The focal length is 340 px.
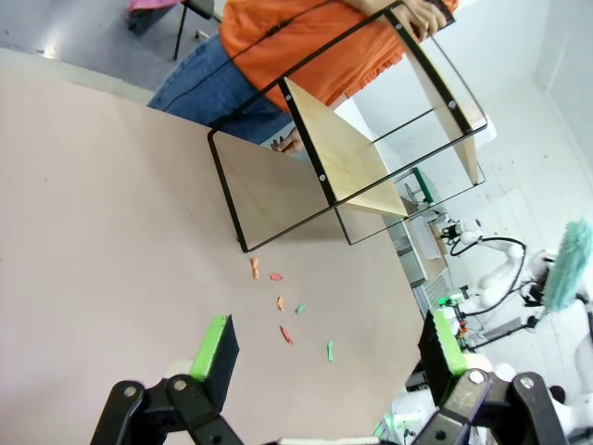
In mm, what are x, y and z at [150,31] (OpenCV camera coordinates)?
(-862, -1155, 1616)

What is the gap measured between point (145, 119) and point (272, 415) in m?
0.43

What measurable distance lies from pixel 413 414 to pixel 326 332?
56.8 cm

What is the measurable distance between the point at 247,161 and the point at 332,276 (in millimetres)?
281

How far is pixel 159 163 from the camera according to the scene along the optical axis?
1.340 feet

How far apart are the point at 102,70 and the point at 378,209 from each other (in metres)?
1.38

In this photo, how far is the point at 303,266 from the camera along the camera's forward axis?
593 mm

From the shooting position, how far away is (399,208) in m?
0.69

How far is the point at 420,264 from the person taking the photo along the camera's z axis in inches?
79.15

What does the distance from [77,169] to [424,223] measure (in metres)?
2.50

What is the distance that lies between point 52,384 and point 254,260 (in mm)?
329

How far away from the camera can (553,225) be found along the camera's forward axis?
10.736 feet

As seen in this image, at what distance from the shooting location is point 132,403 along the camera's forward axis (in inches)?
3.37

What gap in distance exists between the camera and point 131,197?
34.9 cm

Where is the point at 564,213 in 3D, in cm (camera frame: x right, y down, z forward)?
(330.4, -17.1, 319.0)

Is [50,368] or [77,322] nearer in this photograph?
[50,368]

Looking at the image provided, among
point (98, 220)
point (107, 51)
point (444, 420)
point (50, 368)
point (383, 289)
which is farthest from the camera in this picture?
point (107, 51)

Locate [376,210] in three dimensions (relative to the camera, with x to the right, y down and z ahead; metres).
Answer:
(0.134, -0.028, 0.550)

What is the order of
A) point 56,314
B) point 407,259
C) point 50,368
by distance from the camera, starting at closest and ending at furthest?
point 50,368, point 56,314, point 407,259

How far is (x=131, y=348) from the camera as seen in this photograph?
276 millimetres

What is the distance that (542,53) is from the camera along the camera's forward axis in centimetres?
284.6

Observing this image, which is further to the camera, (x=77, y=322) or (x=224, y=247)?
(x=224, y=247)

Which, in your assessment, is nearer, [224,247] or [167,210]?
[167,210]
